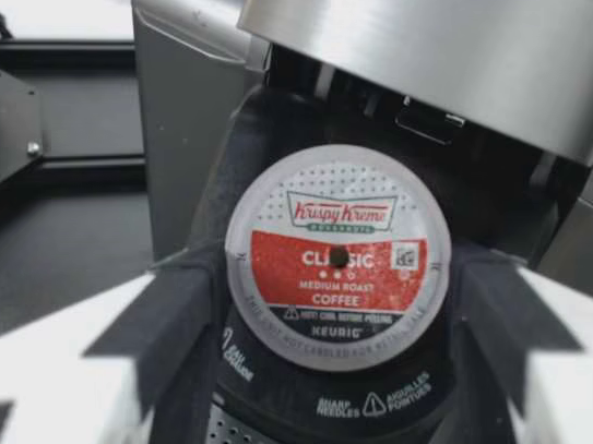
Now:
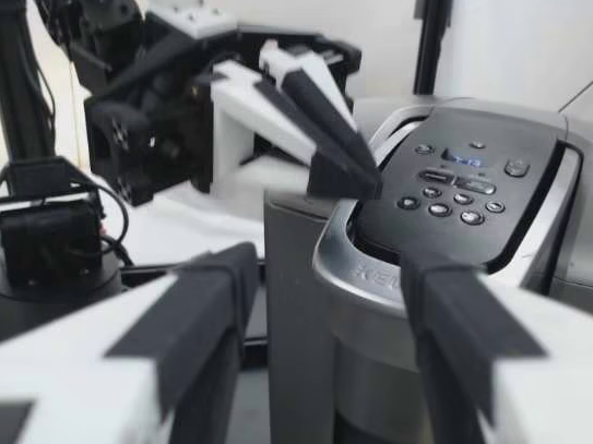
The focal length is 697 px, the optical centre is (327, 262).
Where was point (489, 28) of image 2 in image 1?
out of view
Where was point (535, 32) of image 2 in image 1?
out of view
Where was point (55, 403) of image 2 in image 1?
on the gripper
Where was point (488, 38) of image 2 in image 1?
out of view
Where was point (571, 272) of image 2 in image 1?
out of view
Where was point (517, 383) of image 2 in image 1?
on the gripper
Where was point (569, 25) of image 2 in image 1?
out of view
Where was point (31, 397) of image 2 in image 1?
on the gripper
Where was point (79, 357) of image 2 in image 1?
on the gripper
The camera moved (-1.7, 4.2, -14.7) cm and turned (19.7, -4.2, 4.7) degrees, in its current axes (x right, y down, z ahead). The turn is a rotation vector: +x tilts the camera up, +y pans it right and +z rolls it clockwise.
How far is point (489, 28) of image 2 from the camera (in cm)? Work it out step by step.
Match in image 1: out of view, so can't triangulate
Depth ≈ 70.4 cm
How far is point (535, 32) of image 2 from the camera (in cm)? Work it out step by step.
Match in image 1: out of view, so can't triangulate
Depth ≈ 68.4 cm
